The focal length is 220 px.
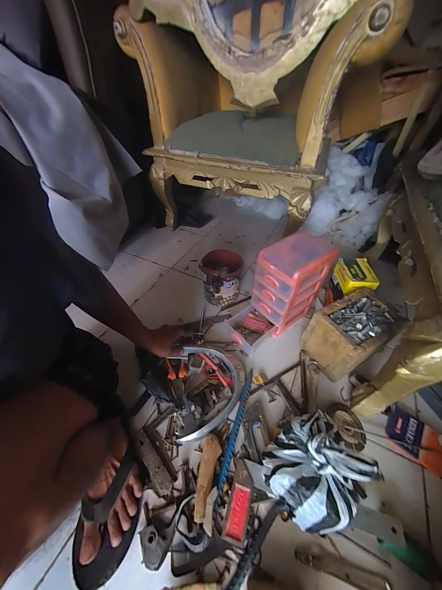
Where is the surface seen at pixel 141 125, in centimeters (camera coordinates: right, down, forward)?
(-28.4, -60.5, 76.9)

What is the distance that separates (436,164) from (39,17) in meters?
1.07

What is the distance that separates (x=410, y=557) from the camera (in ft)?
1.19

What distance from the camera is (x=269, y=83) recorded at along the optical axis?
621 mm

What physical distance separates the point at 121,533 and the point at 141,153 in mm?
1072

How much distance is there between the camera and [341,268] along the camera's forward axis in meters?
0.70

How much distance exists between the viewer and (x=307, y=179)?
0.70 metres

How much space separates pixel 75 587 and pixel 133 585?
10.0cm

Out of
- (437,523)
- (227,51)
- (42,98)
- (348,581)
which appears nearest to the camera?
(348,581)

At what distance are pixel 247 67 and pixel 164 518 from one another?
113.0cm

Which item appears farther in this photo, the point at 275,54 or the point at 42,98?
the point at 275,54

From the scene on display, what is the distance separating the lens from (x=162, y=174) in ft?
2.89

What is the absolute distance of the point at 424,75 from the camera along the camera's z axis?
93.9 centimetres

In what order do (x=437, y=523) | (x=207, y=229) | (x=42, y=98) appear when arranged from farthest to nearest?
(x=207, y=229) → (x=42, y=98) → (x=437, y=523)

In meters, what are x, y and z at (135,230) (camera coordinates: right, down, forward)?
(-0.416, -0.315, 1.053)

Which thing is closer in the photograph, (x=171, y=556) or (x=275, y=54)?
(x=171, y=556)

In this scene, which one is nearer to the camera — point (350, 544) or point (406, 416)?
point (350, 544)

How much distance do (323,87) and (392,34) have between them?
157 millimetres

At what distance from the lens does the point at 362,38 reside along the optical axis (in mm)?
526

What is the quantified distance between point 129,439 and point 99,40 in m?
1.06

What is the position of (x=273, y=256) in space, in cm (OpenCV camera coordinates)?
(13.6, -10.0, 55.6)

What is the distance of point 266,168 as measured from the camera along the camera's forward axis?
71.9 cm

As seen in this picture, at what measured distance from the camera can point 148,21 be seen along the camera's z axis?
582 millimetres
